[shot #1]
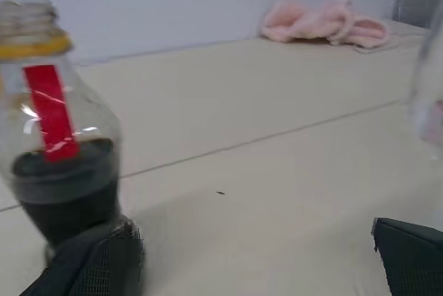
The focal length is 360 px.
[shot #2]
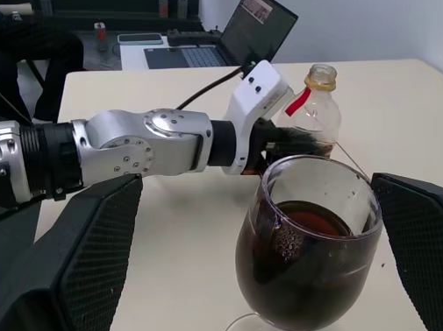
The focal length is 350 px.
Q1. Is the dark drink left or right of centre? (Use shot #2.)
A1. right

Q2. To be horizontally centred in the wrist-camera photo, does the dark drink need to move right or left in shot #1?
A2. right

